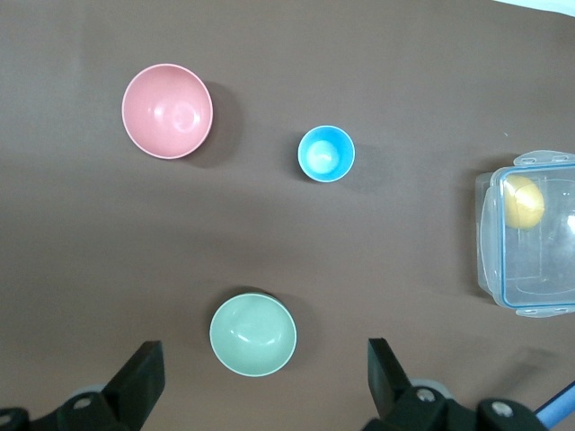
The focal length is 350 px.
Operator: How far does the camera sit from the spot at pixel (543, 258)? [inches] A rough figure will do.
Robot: 21 inches
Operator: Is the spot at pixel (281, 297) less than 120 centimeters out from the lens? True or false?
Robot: True
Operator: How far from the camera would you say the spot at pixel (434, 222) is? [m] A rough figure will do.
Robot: 0.56 meters
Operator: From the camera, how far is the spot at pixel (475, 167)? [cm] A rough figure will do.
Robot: 54 centimeters
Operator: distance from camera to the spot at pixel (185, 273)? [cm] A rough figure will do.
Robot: 58 centimeters
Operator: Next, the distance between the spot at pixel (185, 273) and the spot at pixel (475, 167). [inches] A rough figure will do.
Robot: 20 inches
